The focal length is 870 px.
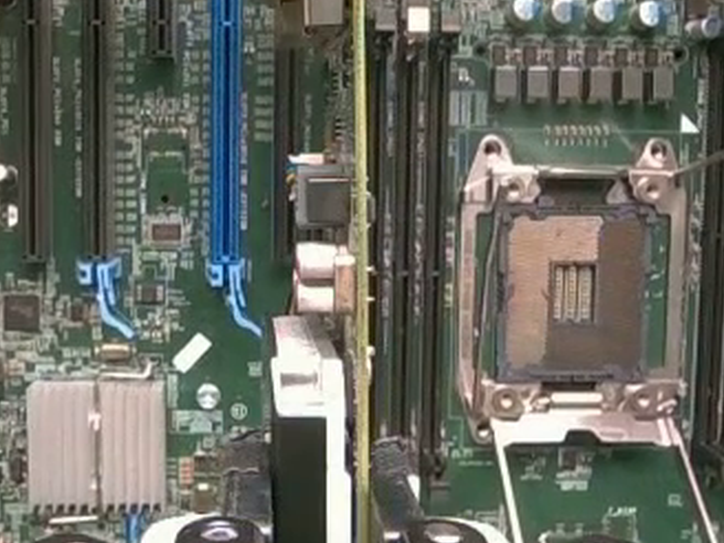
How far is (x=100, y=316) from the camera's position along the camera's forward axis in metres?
0.28

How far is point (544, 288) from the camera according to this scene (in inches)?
11.73

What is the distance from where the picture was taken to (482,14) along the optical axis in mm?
284

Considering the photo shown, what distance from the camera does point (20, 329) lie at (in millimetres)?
276

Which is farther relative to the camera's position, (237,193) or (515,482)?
(515,482)

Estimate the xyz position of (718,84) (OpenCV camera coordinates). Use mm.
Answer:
(117, -62, 296)

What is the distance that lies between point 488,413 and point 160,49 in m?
0.16

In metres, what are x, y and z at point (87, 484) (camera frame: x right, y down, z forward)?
(-0.090, 0.070, 0.282)

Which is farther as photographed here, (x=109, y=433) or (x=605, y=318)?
(x=605, y=318)

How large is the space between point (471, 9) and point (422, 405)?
13.1cm

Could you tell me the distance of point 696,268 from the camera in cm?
30.7

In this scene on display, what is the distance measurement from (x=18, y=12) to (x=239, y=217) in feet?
0.31

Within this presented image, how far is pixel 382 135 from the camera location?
28.3 centimetres

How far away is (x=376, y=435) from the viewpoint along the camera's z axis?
0.968 ft

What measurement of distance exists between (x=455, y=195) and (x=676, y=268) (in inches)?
3.11

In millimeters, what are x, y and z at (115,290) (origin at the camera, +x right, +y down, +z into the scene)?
(-80, 6, 278)

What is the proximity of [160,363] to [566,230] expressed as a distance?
141mm

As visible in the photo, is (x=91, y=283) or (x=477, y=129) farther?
(x=477, y=129)

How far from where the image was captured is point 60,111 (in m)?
0.27

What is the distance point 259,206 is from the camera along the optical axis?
0.28m

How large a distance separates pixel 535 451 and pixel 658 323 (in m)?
0.06
